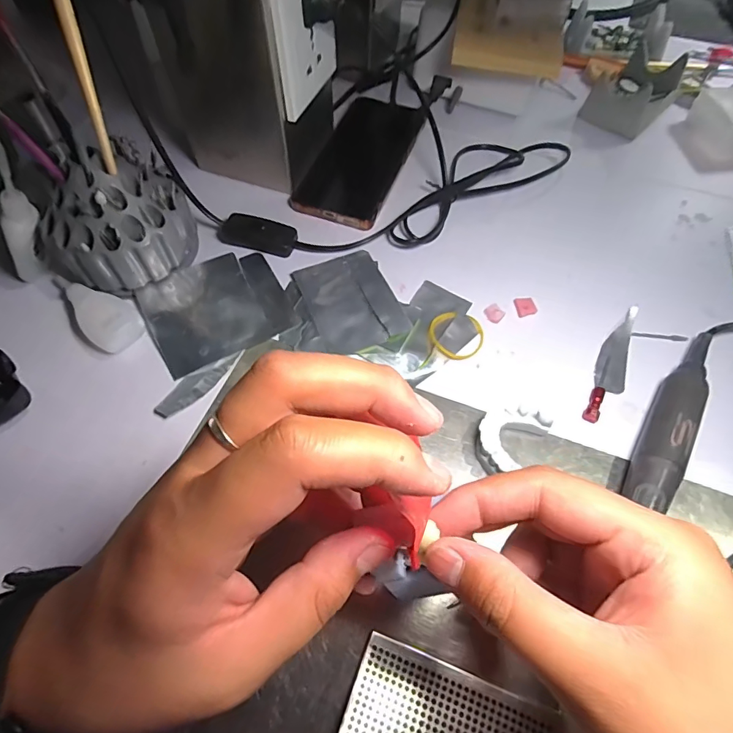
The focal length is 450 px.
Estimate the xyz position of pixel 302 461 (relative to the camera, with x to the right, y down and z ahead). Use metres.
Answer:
(-0.017, 0.025, 0.119)

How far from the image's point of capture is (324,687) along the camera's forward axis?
0.230 meters

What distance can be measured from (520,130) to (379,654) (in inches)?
19.37

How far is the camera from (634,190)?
1.402 feet

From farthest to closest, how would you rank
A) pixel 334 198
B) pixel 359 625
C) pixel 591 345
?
pixel 334 198
pixel 591 345
pixel 359 625

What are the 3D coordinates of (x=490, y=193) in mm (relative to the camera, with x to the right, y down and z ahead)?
(112, -156, 413)

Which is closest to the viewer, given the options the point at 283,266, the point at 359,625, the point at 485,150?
the point at 359,625

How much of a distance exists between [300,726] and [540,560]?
14.5 centimetres

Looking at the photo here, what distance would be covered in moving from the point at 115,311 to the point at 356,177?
0.999 ft

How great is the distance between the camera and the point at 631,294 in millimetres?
361

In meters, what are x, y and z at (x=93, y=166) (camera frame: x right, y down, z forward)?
(-0.184, -0.135, 0.307)

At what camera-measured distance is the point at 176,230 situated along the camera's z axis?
1.132 ft

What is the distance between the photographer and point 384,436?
0.129 m

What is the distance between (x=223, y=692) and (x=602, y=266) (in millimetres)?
387

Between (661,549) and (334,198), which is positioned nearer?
(661,549)

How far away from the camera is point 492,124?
19.22 inches

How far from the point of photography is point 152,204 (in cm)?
33.1

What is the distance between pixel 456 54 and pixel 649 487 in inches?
14.92

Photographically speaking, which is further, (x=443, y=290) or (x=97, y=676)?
(x=443, y=290)

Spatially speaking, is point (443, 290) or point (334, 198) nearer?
point (443, 290)

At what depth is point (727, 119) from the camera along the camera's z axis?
0.432 meters

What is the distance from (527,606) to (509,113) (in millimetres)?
505

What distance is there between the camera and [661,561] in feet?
0.474
